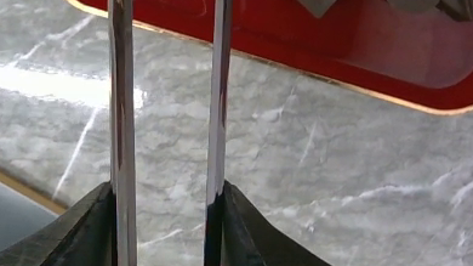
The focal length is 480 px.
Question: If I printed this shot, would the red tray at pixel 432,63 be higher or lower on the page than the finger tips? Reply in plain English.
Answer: The red tray at pixel 432,63 is higher in the shot.

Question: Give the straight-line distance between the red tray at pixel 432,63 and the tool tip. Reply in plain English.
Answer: Distance from the claw tips to the red tray at pixel 432,63 is estimated at 17.8 centimetres.

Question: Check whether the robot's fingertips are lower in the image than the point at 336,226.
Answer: No.

